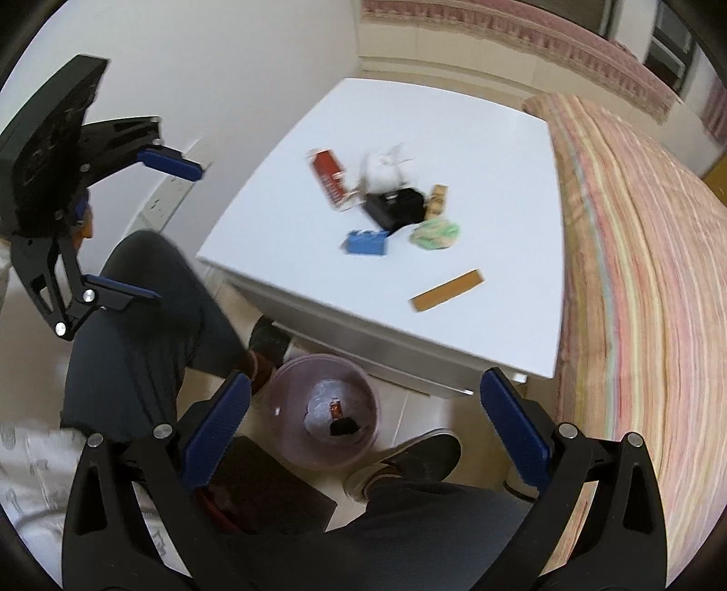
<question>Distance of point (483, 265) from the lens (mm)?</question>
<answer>approx. 220 millimeters</answer>
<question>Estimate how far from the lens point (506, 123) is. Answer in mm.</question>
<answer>approx. 301 millimeters</answer>
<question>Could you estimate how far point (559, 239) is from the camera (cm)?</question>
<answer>approx. 22.4 centimeters</answer>
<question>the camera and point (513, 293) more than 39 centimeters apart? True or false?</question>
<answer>false</answer>
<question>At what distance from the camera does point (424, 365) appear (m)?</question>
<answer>approx. 0.290 meters</answer>
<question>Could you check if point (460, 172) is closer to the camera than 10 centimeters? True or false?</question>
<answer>false</answer>
